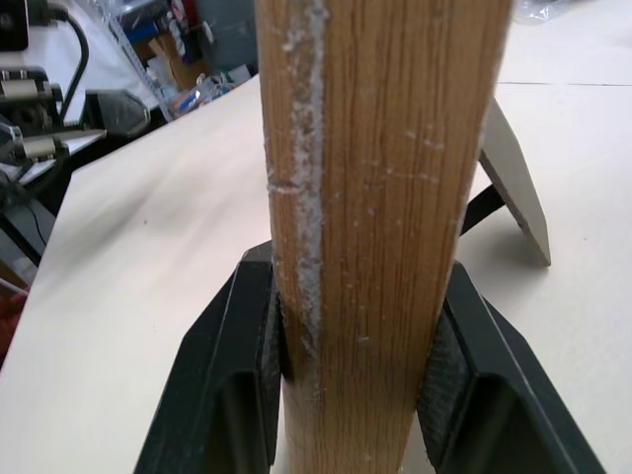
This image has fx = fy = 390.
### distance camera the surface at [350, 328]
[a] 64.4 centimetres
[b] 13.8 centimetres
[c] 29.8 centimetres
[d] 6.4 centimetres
[d]

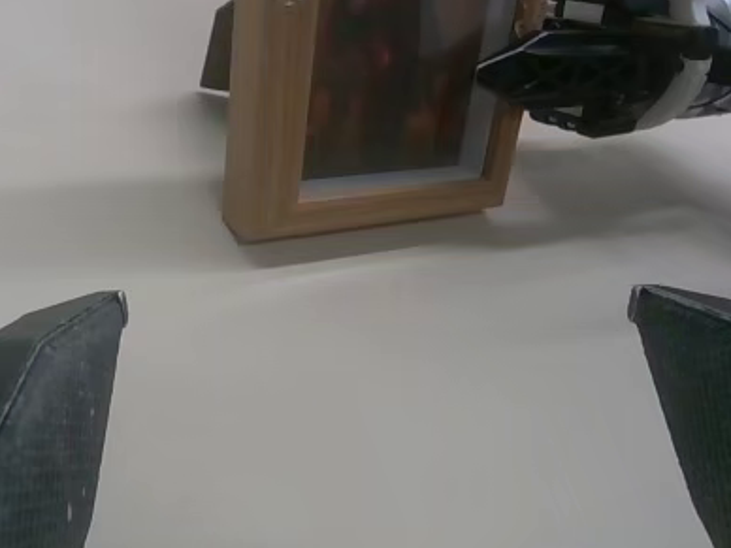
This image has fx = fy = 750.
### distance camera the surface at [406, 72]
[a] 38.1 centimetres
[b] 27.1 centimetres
[b]

